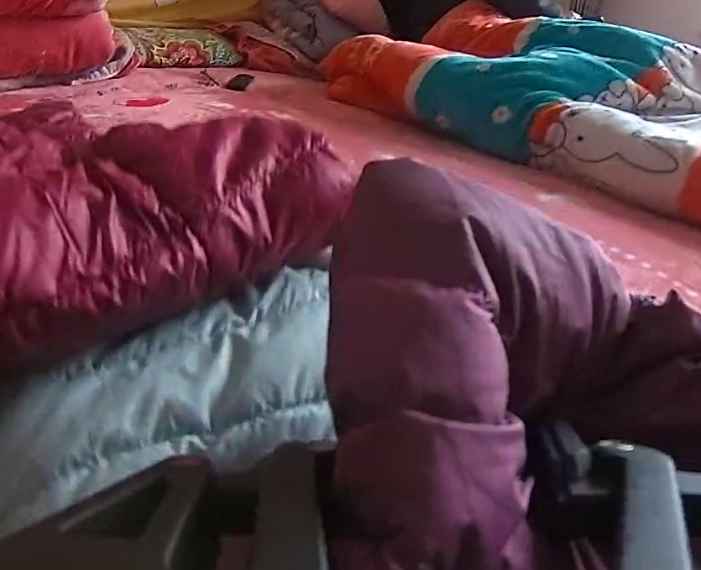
> Which lies at the greater depth: the surface at 678,277 or the rolled cartoon quilt near 643,128? Tell me briefly.
the rolled cartoon quilt near 643,128
> Find the distance between the dark red jacket near 55,222 and the camera. Tell me briefly.
16.4cm from the camera.
> camera distance: the surface at 241,437 less than the surface at 175,44?
Yes.
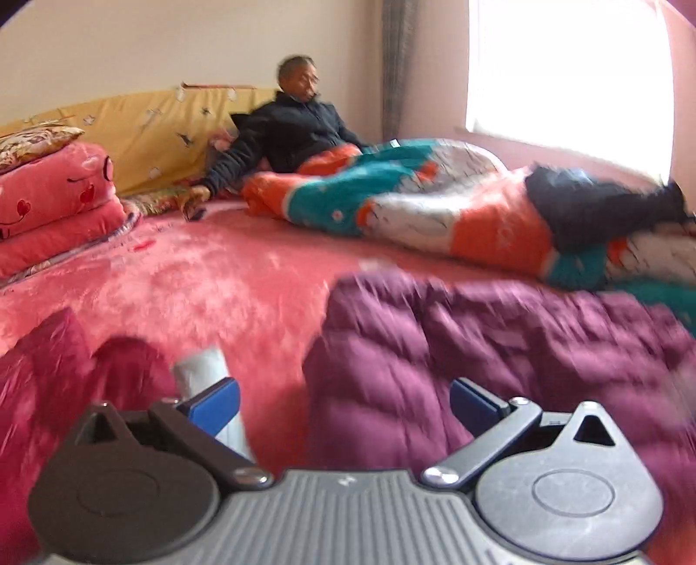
> Which lies at the greater depth: the surface at 395,446 or the purple jacket near 500,347? Tell me briefly.
the purple jacket near 500,347
> Find the distance between the surface at 442,111 and the camera. Tell me briefly.
176.4cm from the camera.
> camera distance: the surface at 169,138 less than the surface at 549,155?
Yes.
